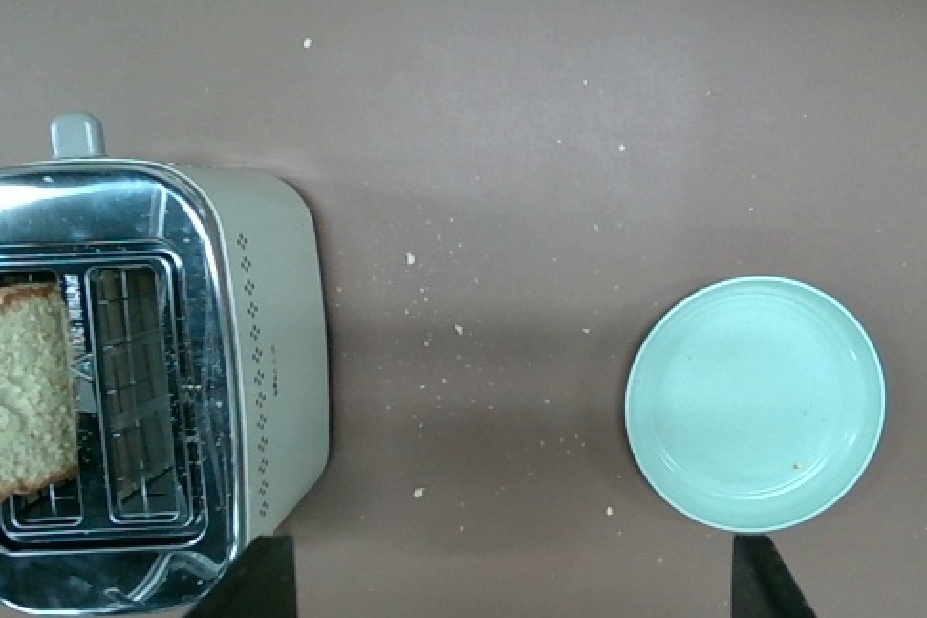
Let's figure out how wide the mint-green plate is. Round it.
approx. 20cm
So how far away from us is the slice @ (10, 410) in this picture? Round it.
approx. 37cm
